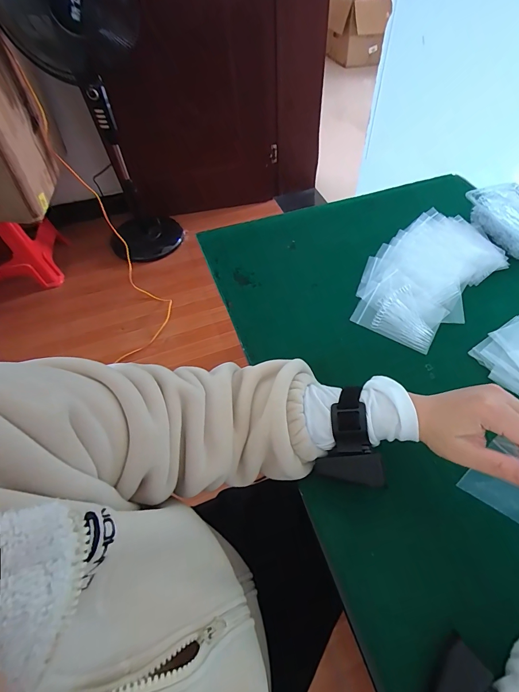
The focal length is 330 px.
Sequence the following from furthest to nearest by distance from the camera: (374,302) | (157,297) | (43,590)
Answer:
1. (157,297)
2. (374,302)
3. (43,590)

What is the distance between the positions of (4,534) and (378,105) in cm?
115.2

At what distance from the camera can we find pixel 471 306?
18.67 inches

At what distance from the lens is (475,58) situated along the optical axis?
2.396 feet

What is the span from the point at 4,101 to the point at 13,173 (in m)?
0.19

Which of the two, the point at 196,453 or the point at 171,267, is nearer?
the point at 196,453

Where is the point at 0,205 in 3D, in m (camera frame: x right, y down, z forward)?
(-0.812, -0.461, 1.151)

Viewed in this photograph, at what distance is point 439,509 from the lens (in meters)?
0.37

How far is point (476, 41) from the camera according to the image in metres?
0.70

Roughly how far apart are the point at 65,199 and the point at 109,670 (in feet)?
6.16

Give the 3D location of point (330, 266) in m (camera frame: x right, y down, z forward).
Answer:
(0.171, -0.184, 0.722)

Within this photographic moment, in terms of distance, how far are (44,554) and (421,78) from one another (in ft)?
3.72

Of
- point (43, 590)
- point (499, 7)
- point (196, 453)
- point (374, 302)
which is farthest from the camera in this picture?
point (499, 7)

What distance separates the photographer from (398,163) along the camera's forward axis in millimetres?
989

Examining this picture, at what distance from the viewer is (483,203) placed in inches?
21.94

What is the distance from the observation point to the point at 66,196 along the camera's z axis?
1625 millimetres

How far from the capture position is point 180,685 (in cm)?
20.9

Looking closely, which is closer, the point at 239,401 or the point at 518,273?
the point at 239,401

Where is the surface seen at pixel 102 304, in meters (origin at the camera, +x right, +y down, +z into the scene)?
(-0.680, -0.201, 1.578)

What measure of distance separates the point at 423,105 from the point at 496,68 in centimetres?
17.7

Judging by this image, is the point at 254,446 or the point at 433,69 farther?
the point at 433,69

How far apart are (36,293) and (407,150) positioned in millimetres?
1598

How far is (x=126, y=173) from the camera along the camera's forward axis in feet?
4.85
